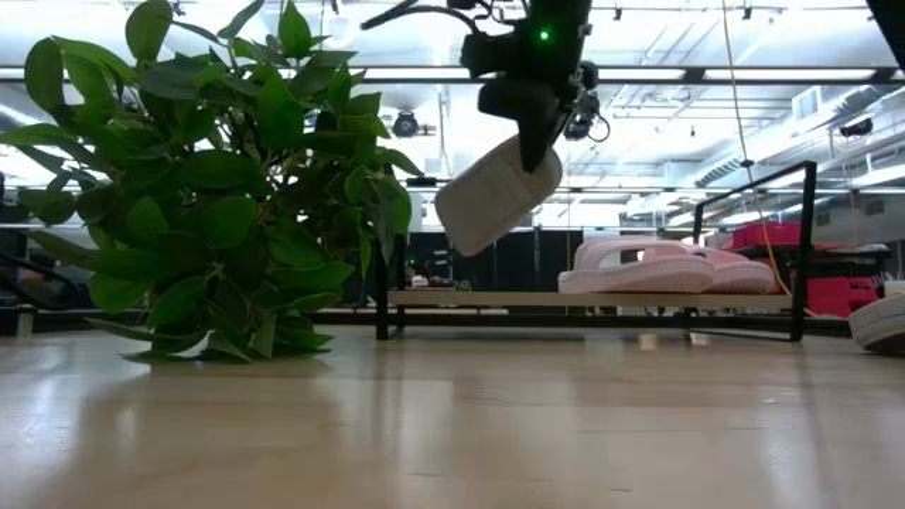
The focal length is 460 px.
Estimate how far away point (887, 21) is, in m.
0.399
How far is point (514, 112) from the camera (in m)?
0.386
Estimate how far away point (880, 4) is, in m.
0.400
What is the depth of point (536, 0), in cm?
40.2
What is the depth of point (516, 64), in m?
0.431
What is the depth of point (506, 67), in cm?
44.4
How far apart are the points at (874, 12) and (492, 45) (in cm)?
33.6
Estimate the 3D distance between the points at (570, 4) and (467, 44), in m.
0.096
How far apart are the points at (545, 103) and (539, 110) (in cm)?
0.7
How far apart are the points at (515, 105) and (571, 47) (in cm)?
8.8
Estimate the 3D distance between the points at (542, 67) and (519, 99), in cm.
6.7
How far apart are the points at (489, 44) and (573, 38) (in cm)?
7.5
